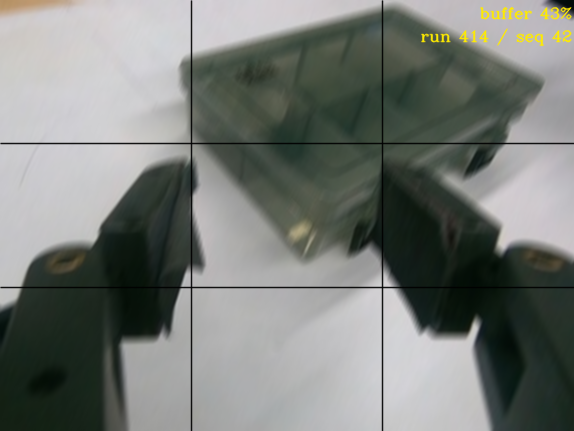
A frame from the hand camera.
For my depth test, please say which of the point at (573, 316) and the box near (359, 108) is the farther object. The box near (359, 108).
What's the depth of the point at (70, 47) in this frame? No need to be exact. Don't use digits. Twenty-nine centimetres.
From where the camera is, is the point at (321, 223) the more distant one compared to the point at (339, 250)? No.
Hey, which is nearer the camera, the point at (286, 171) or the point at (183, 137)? The point at (286, 171).
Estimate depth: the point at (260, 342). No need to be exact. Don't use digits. Eighteen centimetres.
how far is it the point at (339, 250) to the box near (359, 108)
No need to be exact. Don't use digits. Nine centimetres.
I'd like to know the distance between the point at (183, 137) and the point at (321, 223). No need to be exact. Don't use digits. Twelve centimetres.
